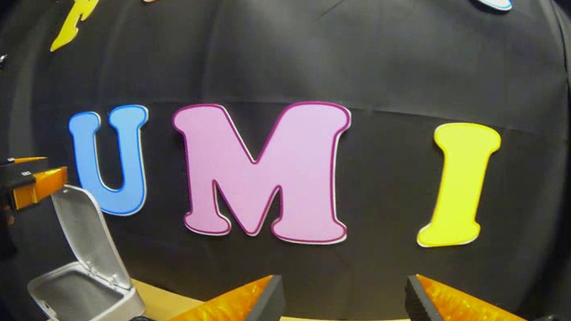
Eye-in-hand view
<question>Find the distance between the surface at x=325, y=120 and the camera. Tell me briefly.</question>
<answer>Seen from the camera, the surface at x=325, y=120 lies at a depth of 0.461 meters.</answer>
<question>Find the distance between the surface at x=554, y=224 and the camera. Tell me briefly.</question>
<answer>Seen from the camera, the surface at x=554, y=224 lies at a depth of 0.397 meters.</answer>
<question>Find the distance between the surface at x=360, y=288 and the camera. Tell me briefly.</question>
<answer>Seen from the camera, the surface at x=360, y=288 lies at a depth of 0.519 meters.</answer>
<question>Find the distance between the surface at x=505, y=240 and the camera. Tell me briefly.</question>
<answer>Seen from the camera, the surface at x=505, y=240 lies at a depth of 0.435 meters.</answer>
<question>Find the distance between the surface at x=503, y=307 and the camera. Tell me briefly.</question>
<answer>Seen from the camera, the surface at x=503, y=307 lies at a depth of 0.454 meters.</answer>
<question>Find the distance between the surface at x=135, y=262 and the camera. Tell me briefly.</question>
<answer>Seen from the camera, the surface at x=135, y=262 lies at a depth of 0.640 meters.</answer>
